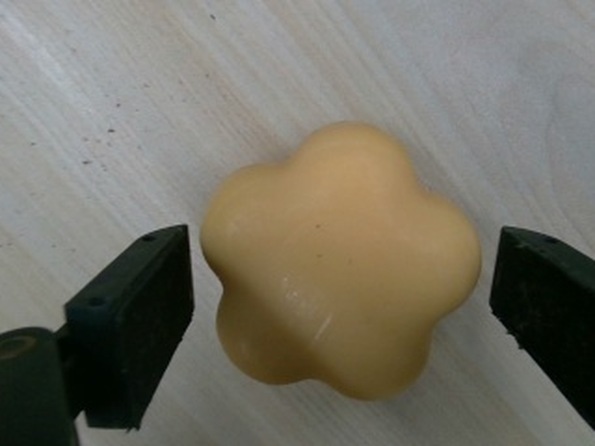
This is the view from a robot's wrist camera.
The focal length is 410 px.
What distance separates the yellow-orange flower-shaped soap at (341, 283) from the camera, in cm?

Its depth is about 8.1 cm.

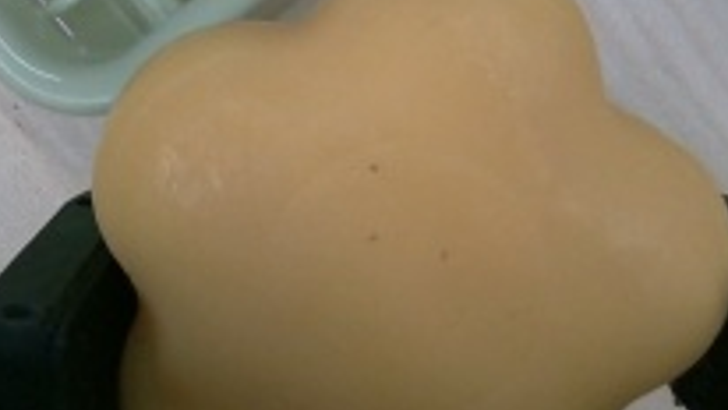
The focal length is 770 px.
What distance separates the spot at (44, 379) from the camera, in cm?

Its depth is about 6.6 cm.

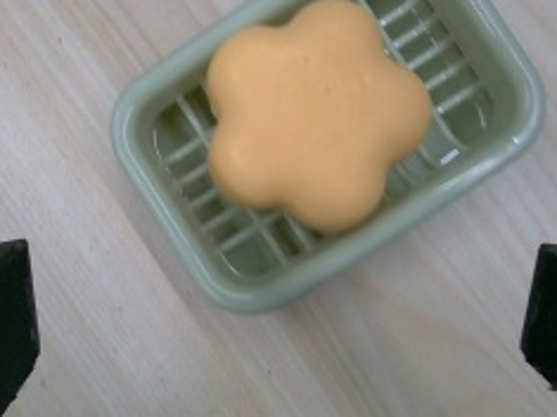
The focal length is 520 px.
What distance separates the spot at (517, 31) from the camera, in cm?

Its depth is about 19.6 cm.

